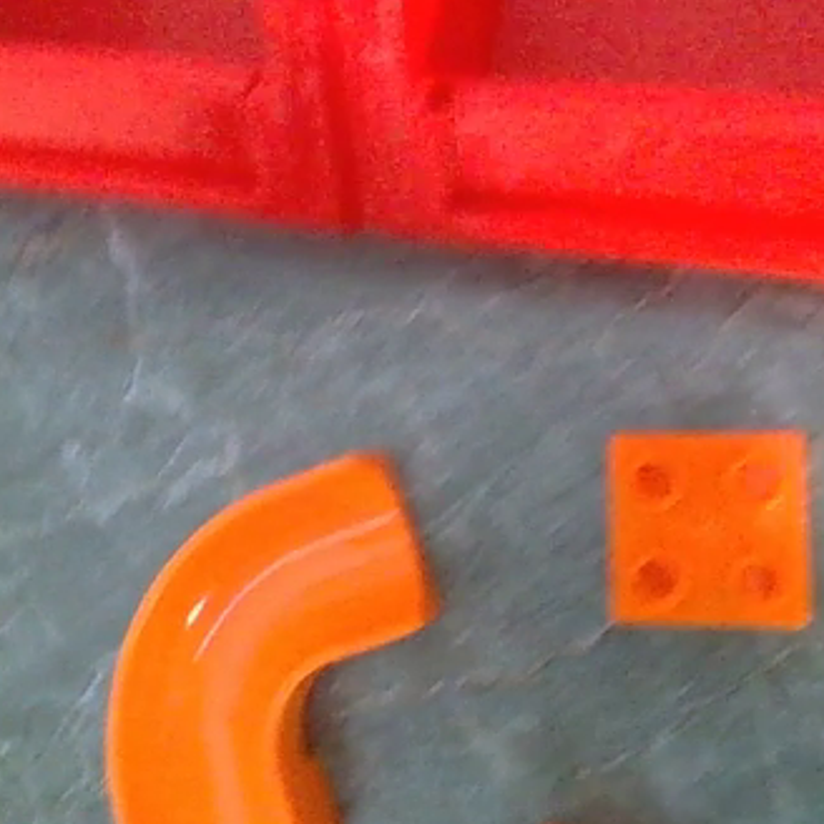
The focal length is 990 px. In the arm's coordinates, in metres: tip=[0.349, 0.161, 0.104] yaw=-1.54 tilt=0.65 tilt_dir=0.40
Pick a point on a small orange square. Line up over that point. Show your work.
Small orange square: at (707, 528)
Where the gripper would land: (565, 604)
Offset right in the image ≈ 0.025 m
Offset up in the image ≈ 0.014 m
Image right, in the arm's axes = (cos(yaw), sin(yaw)) = (cos(-1.54), sin(-1.54)) = (0.031, -1.000)
Image up, in the arm's axes = (-sin(yaw), cos(yaw)) = (1.000, 0.031)
Move = offset right × image right + offset up × image up = 0.025 × (0.031, -1.000) + 0.014 × (1.000, 0.031) = (0.015, -0.025) m
Target = tip + move = (0.349, 0.161) + (0.015, -0.025) = (0.364, 0.136) m
Length of the move = √(0.015² + (-0.025)²) = 0.029 m
Already lined up (within 0.02 m)? 0.029 ≥ 0.02, so no
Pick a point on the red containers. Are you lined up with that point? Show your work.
Red containers: at (375, 124)
Where the gripper would land: (565, 604)
Offset right in the image ≈ -0.019 m
Offset up in the image ≈ 0.073 m
Image right, in the arm's axes = (cos(yaw), sin(yaw)) = (cos(-1.54), sin(-1.54)) = (0.031, -1.000)
Image up, in the arm's axes = (-sin(yaw), cos(yaw)) = (1.000, 0.031)
Move = offset right × image right + offset up × image up = -0.019 × (0.031, -1.000) + 0.073 × (1.000, 0.031) = (0.072, 0.021) m
Target = tip + move = (0.349, 0.161) + (0.072, 0.021) = (0.421, 0.182) m
Length of the move = √(0.072² + 0.021²) = 0.075 m
Lined up (within 0.02 m)? 0.075 ≥ 0.02, so no
